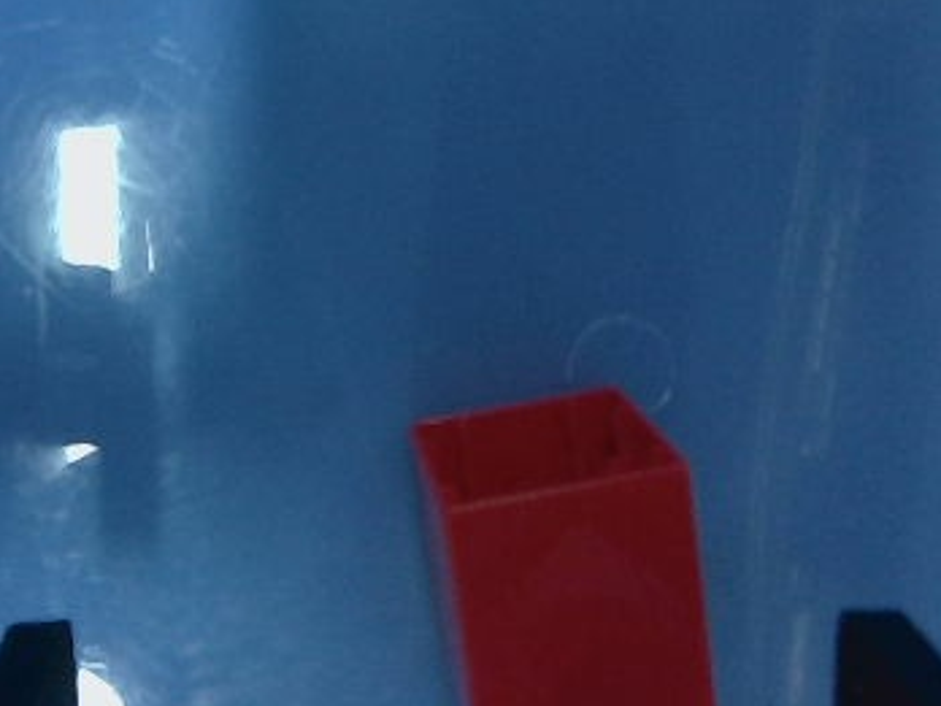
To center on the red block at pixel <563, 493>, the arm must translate right.
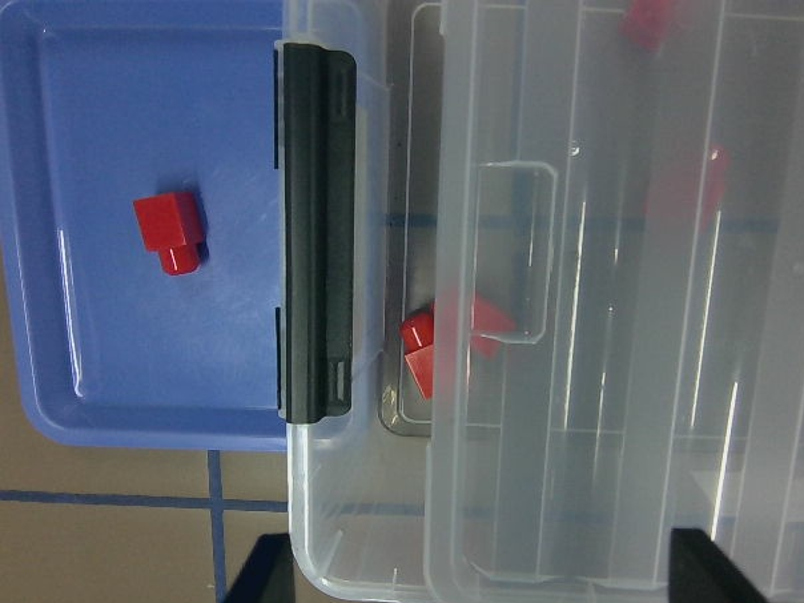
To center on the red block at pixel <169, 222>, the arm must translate left.
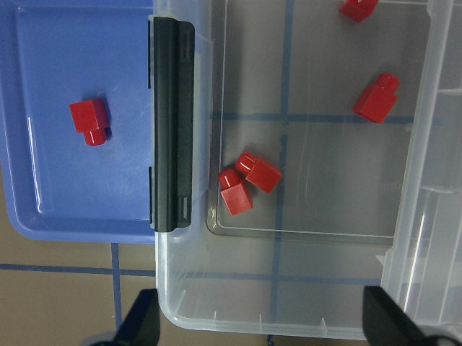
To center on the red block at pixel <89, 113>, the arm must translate left.
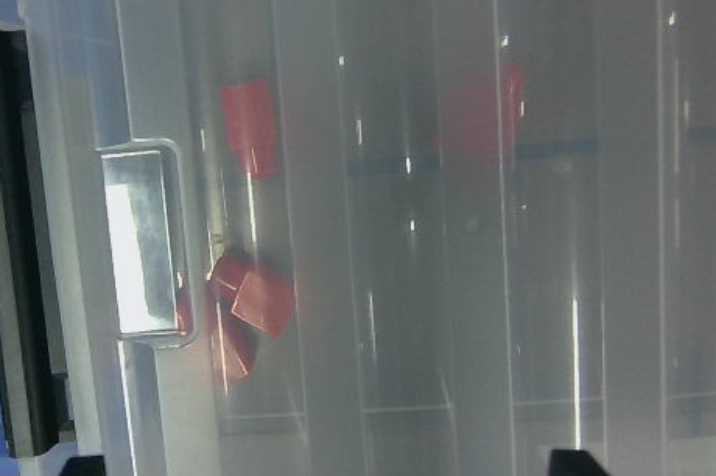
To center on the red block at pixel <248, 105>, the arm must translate left.
